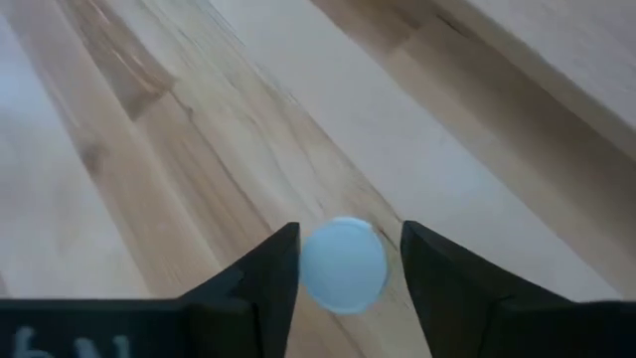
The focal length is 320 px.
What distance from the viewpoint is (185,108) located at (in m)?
0.195

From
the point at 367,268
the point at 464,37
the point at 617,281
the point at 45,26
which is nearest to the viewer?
the point at 367,268

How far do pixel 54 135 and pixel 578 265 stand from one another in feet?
1.017

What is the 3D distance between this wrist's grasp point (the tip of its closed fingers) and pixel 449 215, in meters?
0.059

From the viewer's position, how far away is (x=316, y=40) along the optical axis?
180 mm

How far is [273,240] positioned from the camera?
0.294ft

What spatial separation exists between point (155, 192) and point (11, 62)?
182 mm

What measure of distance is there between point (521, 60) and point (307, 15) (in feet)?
0.391

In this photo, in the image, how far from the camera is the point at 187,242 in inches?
6.99

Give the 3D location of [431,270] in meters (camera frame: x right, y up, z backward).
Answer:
(0.028, -0.023, -0.082)

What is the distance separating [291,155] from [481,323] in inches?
4.95

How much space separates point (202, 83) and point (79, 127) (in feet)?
0.317

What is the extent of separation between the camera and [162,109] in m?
0.200

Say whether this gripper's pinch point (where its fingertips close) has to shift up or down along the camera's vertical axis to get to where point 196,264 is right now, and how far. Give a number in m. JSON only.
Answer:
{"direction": "down", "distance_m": 0.027}

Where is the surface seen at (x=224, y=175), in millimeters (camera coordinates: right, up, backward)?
(-55, 3, -179)

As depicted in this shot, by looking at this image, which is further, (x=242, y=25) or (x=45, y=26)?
(x=45, y=26)

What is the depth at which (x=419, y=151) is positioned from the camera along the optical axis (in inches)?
6.05

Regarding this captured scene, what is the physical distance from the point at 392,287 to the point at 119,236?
0.522ft

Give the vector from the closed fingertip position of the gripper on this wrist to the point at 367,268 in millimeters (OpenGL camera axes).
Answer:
(2, -6, 20)

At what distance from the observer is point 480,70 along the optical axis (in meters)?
0.153

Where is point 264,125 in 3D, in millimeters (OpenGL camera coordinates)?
(-32, 30, -178)

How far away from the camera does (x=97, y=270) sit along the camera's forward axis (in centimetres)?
18.9

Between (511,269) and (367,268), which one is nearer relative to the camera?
(367,268)

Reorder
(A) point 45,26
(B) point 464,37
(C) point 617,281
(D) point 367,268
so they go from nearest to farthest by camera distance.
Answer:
1. (D) point 367,268
2. (C) point 617,281
3. (B) point 464,37
4. (A) point 45,26

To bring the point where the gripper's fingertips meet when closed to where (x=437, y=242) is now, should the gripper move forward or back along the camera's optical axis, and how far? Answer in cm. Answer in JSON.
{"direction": "back", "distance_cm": 2.2}

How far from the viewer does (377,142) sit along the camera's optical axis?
16.0 cm

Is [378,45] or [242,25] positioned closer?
[378,45]
